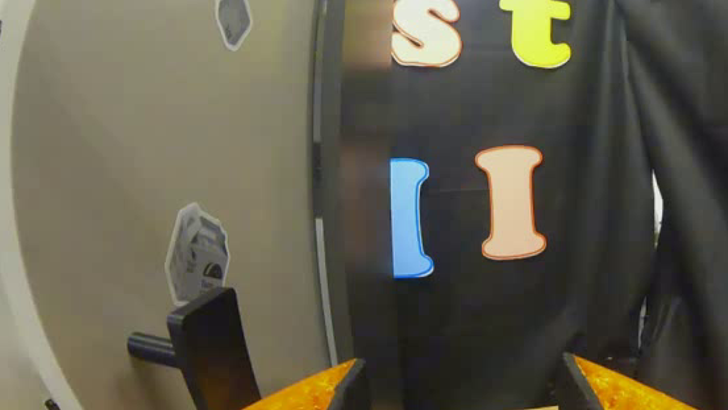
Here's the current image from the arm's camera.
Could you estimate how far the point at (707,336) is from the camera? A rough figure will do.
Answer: Roughly 58 cm from the viewpoint.
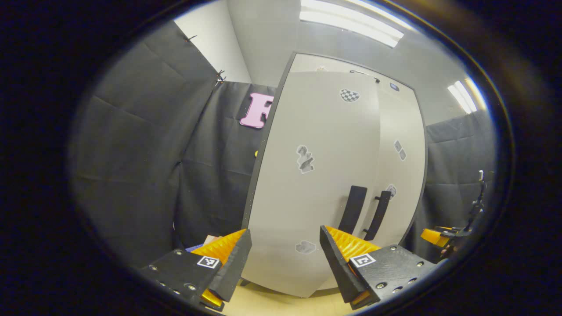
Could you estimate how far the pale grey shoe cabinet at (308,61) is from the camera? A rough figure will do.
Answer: Roughly 38 cm from the viewpoint.
